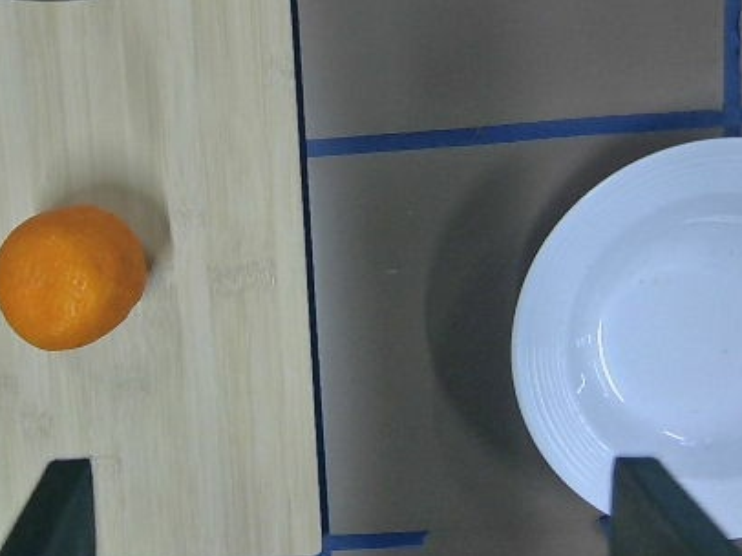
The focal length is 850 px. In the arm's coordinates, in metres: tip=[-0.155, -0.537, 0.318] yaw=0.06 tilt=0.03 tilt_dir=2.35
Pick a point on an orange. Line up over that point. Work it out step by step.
Orange: at (68, 267)
Where the gripper would land: (317, 224)
Offset right in the picture ≈ -0.123 m
Offset up in the picture ≈ -0.009 m
Picture right, in the arm's axes = (cos(yaw), sin(yaw)) = (cos(0.06), sin(0.06)) = (0.998, 0.060)
Picture up, in the arm's axes = (-sin(yaw), cos(yaw)) = (-0.060, 0.998)
Move = offset right · picture right + offset up · picture up = -0.123 · (0.998, 0.060) + (-0.009) · (-0.060, 0.998) = (-0.122, -0.016) m
Target = tip + move = (-0.155, -0.537) + (-0.122, -0.016) = (-0.277, -0.553) m
Distance to move = √((-0.122)² + (-0.016)²) = 0.123 m
Lined up before moving (within 0.02 m)? 0.123 ≥ 0.02, so no
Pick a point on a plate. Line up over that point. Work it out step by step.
Plate: at (686, 326)
Where the gripper would land: (317, 224)
Offset right in the picture ≈ 0.209 m
Offset up in the picture ≈ -0.063 m
Picture right, in the arm's axes = (cos(yaw), sin(yaw)) = (cos(0.06), sin(0.06)) = (0.998, 0.060)
Picture up, in the arm's axes = (-sin(yaw), cos(yaw)) = (-0.060, 0.998)
Move = offset right · picture right + offset up · picture up = 0.209 · (0.998, 0.060) + (-0.063) · (-0.060, 0.998) = (0.212, -0.050) m
Target = tip + move = (-0.155, -0.537) + (0.212, -0.050) = (0.057, -0.587) m
Distance to move = √(0.212² + (-0.050)²) = 0.218 m
Lined up before moving (within 0.02 m)? 0.218 ≥ 0.02, so no
